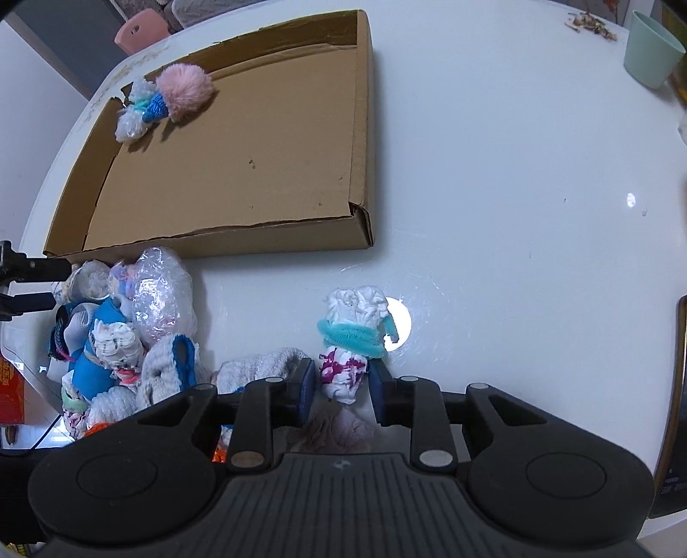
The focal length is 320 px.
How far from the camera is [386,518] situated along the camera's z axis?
0.043 metres

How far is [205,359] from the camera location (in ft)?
0.672

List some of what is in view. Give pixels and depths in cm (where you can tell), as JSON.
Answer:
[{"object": "flat cardboard tray", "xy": [360, 128], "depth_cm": 15.7}, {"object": "dark phone", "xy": [676, 407]}, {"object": "teal band", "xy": [348, 338]}, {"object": "mint cup", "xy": [652, 49]}]

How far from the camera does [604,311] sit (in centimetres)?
16.3

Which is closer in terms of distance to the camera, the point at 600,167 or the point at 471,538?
the point at 471,538

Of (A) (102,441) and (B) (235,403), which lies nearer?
(A) (102,441)

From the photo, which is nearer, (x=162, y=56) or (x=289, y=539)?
(x=289, y=539)

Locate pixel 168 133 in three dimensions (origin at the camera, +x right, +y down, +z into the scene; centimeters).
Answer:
(-18.9, -17.2, 25.8)

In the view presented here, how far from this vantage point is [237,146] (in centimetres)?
23.5

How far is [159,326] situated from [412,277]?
0.534 feet

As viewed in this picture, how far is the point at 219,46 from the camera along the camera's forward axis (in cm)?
23.0

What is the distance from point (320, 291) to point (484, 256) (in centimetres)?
10.6

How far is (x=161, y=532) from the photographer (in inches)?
1.34

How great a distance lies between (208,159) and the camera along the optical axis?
239mm

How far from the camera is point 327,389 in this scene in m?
0.133

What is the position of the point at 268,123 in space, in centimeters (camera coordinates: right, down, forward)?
(-6.9, -14.8, 23.3)

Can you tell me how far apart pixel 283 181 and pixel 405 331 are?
0.138 meters

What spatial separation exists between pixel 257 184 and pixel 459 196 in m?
0.148
